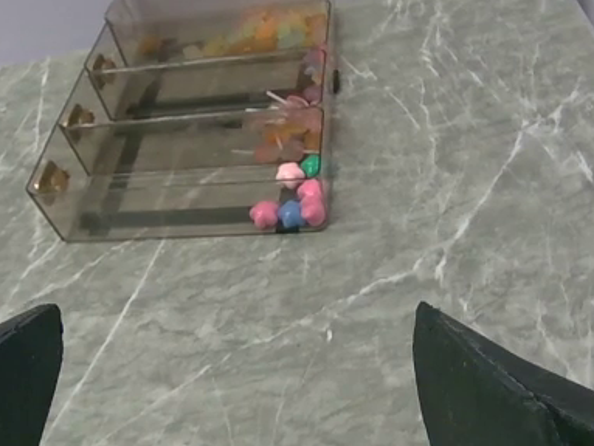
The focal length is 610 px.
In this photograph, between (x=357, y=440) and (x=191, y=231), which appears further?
(x=191, y=231)

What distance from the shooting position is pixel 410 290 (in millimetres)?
425

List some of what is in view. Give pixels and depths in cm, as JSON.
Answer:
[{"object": "candies", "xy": [290, 212], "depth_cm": 47.0}]

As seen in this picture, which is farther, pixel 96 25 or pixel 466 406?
pixel 96 25

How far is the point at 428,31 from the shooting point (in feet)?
2.03

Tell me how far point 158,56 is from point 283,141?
0.22 metres

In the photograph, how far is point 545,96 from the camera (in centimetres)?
53.2

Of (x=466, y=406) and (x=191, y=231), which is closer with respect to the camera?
(x=466, y=406)

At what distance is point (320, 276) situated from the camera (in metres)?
0.44

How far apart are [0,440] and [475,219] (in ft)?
1.30

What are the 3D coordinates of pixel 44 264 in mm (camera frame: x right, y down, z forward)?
(-211, 34, 495)

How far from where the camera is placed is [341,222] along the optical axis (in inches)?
18.71

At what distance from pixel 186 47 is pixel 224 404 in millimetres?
424

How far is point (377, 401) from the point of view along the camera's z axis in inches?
14.78

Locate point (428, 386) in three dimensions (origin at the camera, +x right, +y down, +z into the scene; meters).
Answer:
(0.029, 0.036, 0.135)

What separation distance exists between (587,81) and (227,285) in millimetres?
352

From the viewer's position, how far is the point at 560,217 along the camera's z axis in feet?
1.47

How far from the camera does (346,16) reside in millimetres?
661
